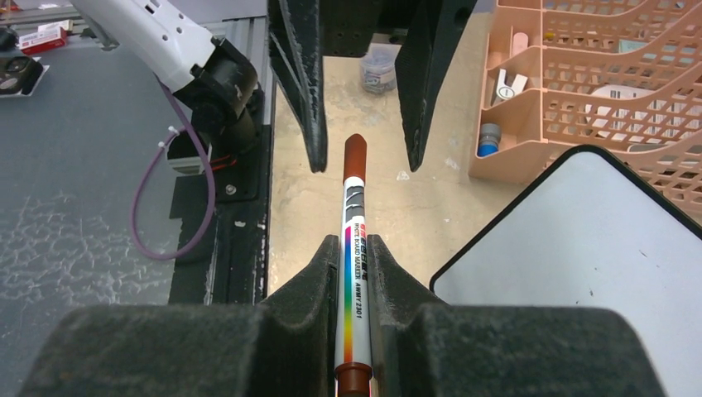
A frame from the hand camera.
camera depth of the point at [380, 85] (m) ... 0.549
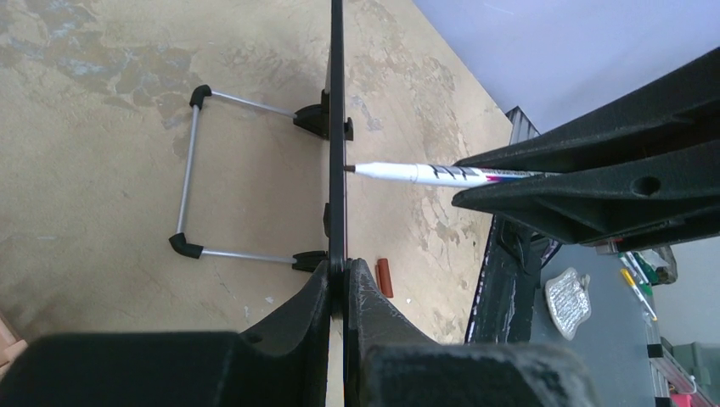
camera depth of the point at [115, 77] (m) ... 0.292
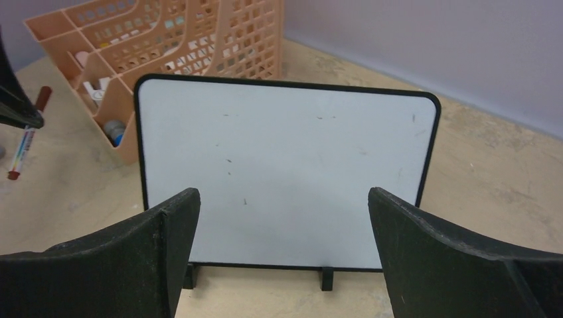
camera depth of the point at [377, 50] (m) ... 0.598
